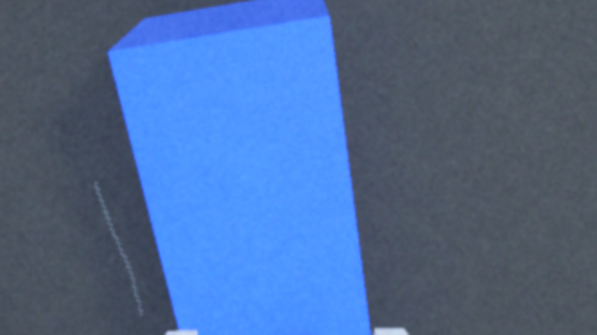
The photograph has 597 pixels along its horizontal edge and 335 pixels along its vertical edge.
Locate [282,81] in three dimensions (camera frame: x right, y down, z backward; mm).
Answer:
(-3, -16, -124)

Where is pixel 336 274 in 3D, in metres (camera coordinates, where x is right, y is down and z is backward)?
(0.008, 0.022, -0.140)

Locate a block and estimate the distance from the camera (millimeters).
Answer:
(259, 239), 136 millimeters

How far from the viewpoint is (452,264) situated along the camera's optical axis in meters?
0.180

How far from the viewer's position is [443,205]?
0.173m

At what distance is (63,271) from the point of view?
17.8 centimetres

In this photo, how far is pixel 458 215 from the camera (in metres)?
0.174

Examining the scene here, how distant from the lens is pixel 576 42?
6.24 inches

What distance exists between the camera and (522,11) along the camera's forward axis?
0.156 meters

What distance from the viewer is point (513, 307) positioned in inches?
7.28

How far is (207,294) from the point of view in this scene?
0.141m
